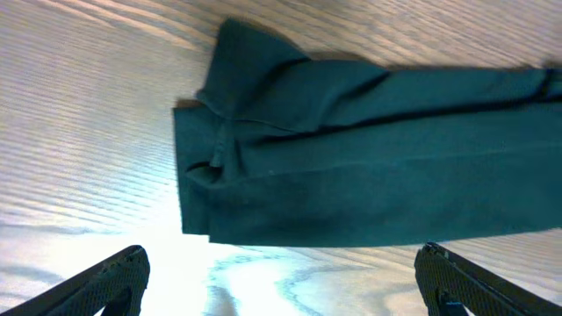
Q: Current distance from fingertips to the garment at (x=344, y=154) in cm?
A: My estimate: 20 centimetres.
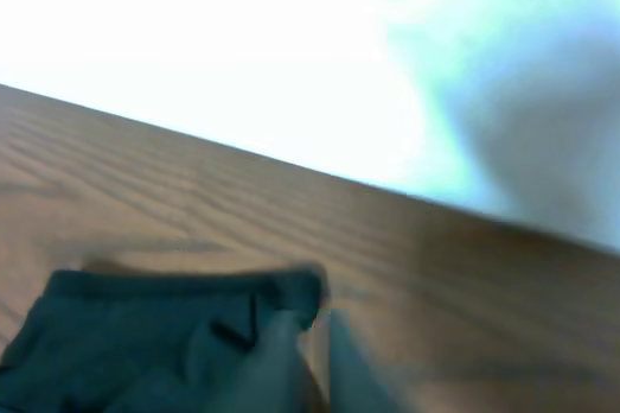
Q: Current distance from fingertips to the soft black garment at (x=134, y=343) in cm?
A: My estimate: 14 centimetres.
